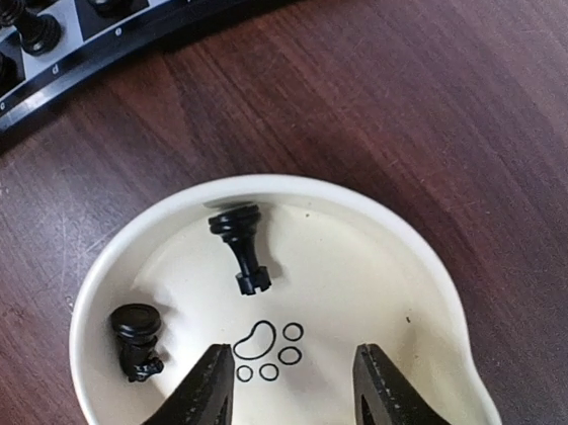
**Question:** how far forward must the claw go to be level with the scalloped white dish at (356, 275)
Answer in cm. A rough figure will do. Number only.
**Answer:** 3

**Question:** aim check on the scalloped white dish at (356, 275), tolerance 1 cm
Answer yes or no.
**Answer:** No.

